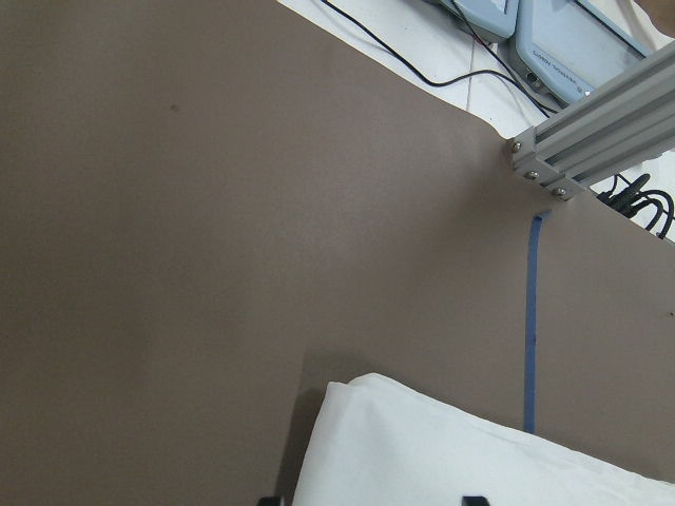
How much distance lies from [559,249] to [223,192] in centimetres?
27.8

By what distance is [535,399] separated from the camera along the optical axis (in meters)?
0.335

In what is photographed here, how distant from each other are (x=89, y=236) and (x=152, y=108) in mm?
80

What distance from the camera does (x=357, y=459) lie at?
257mm

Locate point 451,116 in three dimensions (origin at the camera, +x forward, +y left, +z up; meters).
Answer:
(0.383, -0.089, 0.109)

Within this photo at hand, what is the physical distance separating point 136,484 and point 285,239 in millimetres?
138

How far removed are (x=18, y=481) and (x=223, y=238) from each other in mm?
135

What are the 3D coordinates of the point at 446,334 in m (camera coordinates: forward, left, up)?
(0.313, -0.069, -0.050)

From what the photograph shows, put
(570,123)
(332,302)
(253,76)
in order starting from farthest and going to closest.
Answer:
(570,123) > (253,76) > (332,302)

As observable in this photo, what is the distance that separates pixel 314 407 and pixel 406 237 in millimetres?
126

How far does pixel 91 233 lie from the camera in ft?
0.746

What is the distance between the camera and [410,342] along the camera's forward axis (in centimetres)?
29.8

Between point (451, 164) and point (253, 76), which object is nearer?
point (253, 76)

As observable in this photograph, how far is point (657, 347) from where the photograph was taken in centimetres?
42.8

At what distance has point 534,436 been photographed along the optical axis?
323mm

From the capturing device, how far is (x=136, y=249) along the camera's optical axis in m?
0.235

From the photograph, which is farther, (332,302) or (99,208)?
(332,302)

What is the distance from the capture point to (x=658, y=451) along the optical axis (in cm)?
38.3

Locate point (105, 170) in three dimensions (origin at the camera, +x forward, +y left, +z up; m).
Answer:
(0.240, 0.113, 0.042)

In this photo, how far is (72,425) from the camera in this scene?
7.89 inches

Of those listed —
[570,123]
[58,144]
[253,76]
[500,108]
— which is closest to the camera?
[58,144]

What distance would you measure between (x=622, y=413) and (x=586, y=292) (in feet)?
0.315

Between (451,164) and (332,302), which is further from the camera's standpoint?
(451,164)
